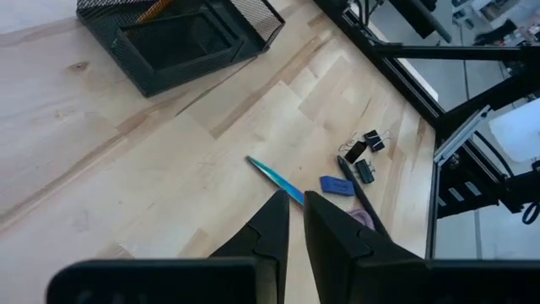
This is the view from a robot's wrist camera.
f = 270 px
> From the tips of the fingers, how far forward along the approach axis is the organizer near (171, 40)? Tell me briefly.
22.0 centimeters forward.
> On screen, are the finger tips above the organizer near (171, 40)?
No.
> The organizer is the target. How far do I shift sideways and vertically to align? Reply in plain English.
11.9 centimeters to the left and 7.0 centimeters up to line up with the organizer.
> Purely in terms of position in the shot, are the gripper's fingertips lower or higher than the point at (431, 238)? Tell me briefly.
In the shot, the gripper's fingertips appear higher than the point at (431, 238).
